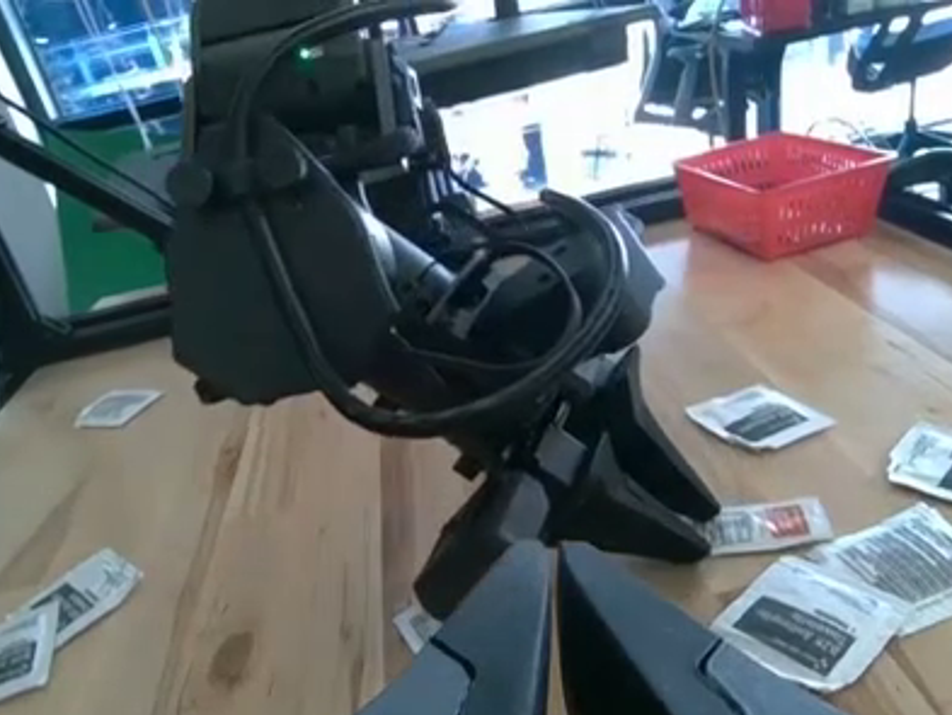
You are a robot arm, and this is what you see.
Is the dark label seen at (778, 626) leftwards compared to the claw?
No
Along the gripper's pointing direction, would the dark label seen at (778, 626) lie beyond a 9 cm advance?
Yes
